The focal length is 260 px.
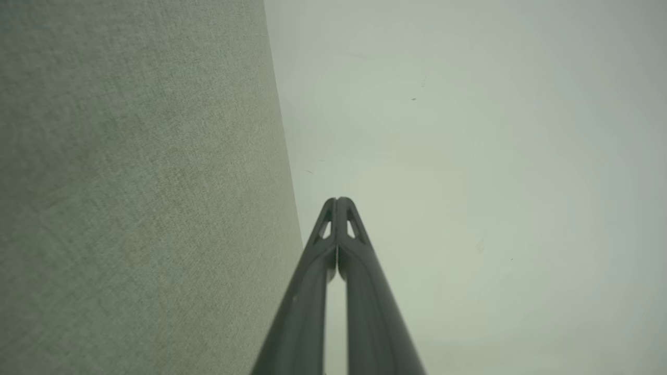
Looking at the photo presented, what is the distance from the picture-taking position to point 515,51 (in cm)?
41.9

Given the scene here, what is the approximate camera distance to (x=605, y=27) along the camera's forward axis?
386 mm

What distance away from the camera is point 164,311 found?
0.566 ft

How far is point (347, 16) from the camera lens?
0.43 metres

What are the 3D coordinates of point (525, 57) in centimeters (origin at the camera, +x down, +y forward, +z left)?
(-24.5, 42.1, -32.8)

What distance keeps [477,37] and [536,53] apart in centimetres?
10.8

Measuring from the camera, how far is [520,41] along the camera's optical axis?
1.352ft

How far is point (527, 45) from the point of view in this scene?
1.355ft

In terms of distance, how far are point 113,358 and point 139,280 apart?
0.147ft

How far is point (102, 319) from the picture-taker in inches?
5.23

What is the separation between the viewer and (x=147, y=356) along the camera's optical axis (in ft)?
0.53

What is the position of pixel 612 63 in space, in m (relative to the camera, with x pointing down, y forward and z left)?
(-0.235, 0.403, -0.479)

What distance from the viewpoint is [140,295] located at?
15.5 cm

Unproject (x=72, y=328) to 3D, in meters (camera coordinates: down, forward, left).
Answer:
(0.065, 0.118, 0.132)
